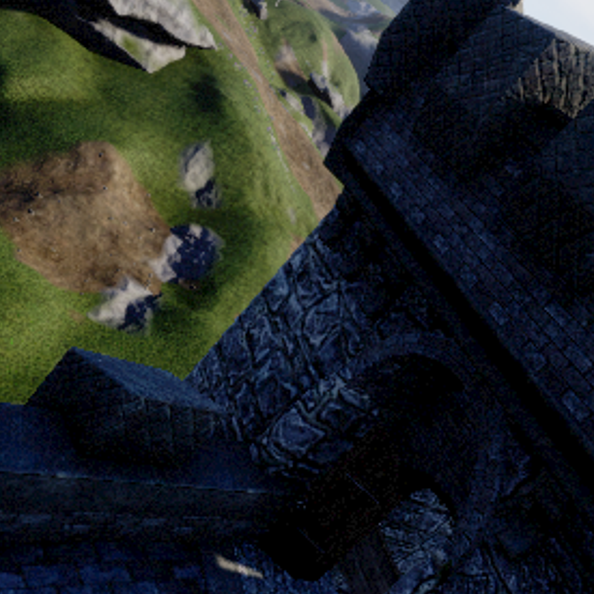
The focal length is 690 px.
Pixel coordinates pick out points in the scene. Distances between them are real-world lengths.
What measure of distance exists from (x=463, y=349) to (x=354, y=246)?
3.54m

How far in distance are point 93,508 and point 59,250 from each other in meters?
29.0

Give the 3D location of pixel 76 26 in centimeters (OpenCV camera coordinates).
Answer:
(-1287, -1597, 4595)

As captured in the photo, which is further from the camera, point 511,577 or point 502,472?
point 502,472

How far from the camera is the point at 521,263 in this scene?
23.5 feet

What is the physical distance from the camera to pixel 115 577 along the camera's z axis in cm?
782

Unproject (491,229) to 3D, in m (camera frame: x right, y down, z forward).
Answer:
(2.24, -0.76, 7.73)

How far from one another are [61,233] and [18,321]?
7.49 m

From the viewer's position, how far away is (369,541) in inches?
473

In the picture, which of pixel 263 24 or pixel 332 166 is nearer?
pixel 332 166

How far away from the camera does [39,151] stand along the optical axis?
38439 mm

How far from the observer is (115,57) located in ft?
154

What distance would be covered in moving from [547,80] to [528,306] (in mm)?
2846

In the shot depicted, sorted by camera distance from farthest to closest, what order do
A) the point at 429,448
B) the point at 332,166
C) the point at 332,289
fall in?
the point at 332,166 → the point at 332,289 → the point at 429,448

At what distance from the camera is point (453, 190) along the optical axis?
28.1 feet

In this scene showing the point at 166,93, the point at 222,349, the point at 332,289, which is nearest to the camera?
the point at 332,289

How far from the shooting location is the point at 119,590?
7726mm

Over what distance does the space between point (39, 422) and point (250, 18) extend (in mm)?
69102

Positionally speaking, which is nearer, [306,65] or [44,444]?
[44,444]

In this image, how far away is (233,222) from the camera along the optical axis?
43427mm

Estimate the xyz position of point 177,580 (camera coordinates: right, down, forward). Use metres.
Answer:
(-1.44, 3.50, 8.42)

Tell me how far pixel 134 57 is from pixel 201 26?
6929 millimetres

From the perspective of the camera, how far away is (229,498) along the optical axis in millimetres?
8819
